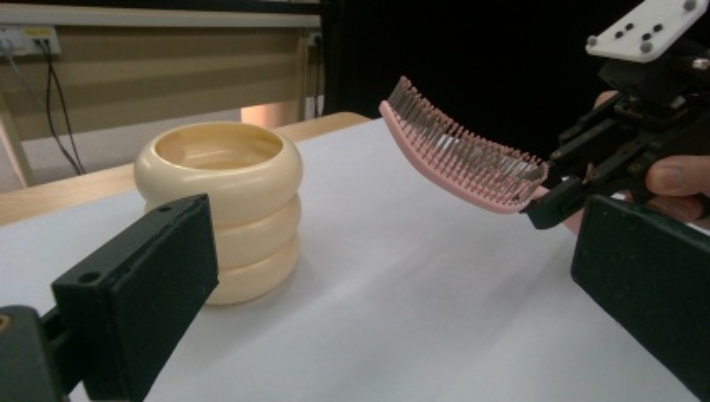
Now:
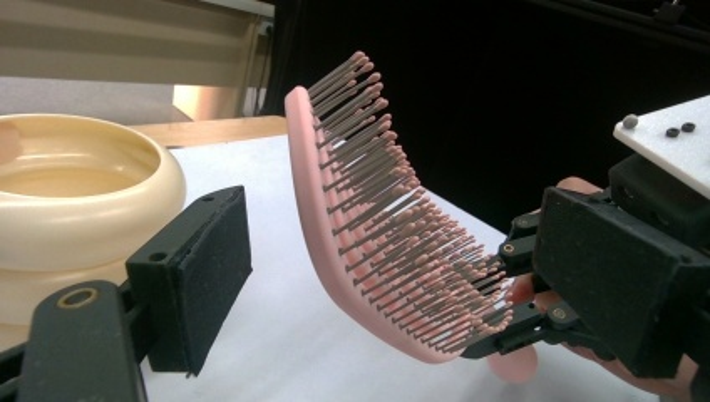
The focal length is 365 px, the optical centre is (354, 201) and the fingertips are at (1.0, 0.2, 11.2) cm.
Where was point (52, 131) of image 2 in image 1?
[202, 136]
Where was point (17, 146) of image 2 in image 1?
[182, 151]
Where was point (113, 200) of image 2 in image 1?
[253, 171]
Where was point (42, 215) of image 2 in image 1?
[212, 184]
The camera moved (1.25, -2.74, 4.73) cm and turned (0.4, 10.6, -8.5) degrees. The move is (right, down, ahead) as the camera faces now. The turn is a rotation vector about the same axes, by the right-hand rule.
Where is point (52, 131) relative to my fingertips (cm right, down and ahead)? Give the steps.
Same point in image 1: (202, 136)
Lens distortion: small
Without the rotation = (202, 136) rotated by (-0.4, -10.6, 8.5) degrees = (128, 103)
Shift in x = 128 - 52 = 76 px
Pixels from centre = 128 - 354 = -226 px
Depth = (focal length * move right - pixels from centre * move ahead) / shift = (365 * 1.25 - (-226) * 4.73) / 76 = (456.25 - (-1068.98)) / 76 = 1525.23 / 76 = 20.1 cm
Right of the camera ≈ -16.9 cm
Down from the camera ≈ -3.9 cm
From the fingertips = (right, down, depth) - fingertips = (-16.9, -3.9, 20.1) - (1.0, 0.2, 11.2) = (-17.9, -4.1, 8.9) cm
Between the fingers? no
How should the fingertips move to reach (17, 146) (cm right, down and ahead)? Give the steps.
Same point in image 1: (182, 151)
Lens distortion: small
Without the rotation = (182, 151) rotated by (-0.4, -10.6, 8.5) degrees = (102, 115)
Shift in x = 102 - 17 = 85 px
Pixels from centre = 102 - 354 = -252 px
Depth = (focal length * move right - pixels from centre * move ahead) / shift = (365 * 1.25 - (-252) * 4.73) / 85 = (456.25 - (-1191.96)) / 85 = 1648.21 / 85 = 19.4 cm
Right of the camera ≈ -18.1 cm
Down from the camera ≈ -2.9 cm
From the fingertips = (right, down, depth) - fingertips = (-18.1, -2.9, 19.4) - (1.0, 0.2, 11.2) = (-19.1, -3.1, 8.2) cm
Between the fingers? no
